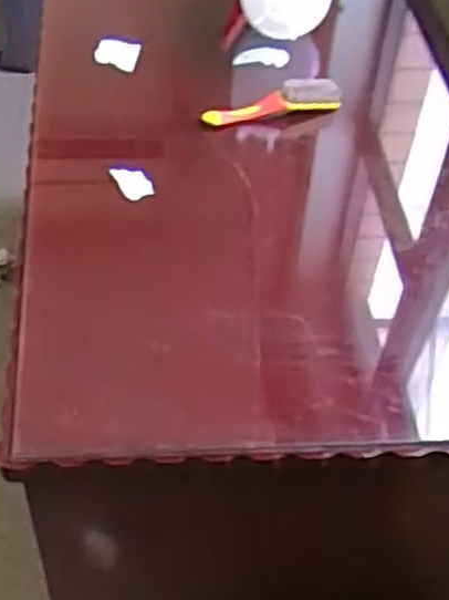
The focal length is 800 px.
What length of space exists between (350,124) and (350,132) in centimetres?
2.6

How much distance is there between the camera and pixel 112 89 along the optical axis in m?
1.036

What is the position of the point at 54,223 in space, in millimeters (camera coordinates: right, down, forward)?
(-186, -84, 868)

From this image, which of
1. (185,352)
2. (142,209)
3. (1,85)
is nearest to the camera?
(185,352)

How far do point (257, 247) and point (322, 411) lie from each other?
0.195m

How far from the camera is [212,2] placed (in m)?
1.140

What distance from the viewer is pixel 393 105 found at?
8.184 feet

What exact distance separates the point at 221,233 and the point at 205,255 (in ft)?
0.098

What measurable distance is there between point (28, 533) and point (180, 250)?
0.758m

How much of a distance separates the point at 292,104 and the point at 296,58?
163mm

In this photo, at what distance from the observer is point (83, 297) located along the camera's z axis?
0.785m

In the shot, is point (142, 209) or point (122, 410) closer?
point (122, 410)

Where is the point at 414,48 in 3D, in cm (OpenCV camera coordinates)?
(54.2, -72.4, 238.6)

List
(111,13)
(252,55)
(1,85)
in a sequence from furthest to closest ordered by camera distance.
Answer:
(1,85) > (111,13) > (252,55)

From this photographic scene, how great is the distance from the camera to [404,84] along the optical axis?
2.444 metres

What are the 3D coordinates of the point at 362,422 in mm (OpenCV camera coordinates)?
(115, 103, 689)

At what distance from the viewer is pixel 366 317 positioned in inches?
115.33

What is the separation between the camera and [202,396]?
2.268 feet

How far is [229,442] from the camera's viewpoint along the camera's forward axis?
0.661 m

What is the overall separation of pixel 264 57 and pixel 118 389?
560 mm

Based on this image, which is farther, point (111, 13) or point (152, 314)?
point (111, 13)

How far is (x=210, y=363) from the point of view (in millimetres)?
716

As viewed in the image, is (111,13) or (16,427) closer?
(16,427)
